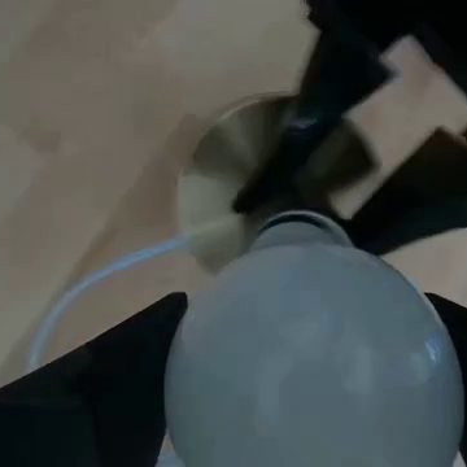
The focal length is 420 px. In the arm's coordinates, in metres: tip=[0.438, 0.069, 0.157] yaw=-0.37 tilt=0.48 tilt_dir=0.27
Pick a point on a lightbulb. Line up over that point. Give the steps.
Lightbulb: pixel (313, 350)
Where the gripper would land: (301, 307)
Gap right in the image ≈ -0.017 m (measured parallel to the ground, though from here the point appears right of the landing spot)
Gap up in the image ≈ 0.002 m
Image right, in the arm's axes = (cos(yaw), sin(yaw)) = (cos(-0.37), sin(-0.37)) = (0.932, -0.362)
Image up, in the arm's axes = (-sin(yaw), cos(yaw)) = (0.362, 0.932)
Move = gap right × image right + gap up × image up = -0.017 × (0.932, -0.362) + 0.002 × (0.362, 0.932) = (-0.015, 0.008) m
New position = tip + move = (0.438, 0.069) + (-0.015, 0.008) = (0.423, 0.077) m
Distance to move = √((-0.015)² + 0.008²) = 0.017 m
Lined up before the move (within 0.02 m)? 0.017 < 0.02, so yes
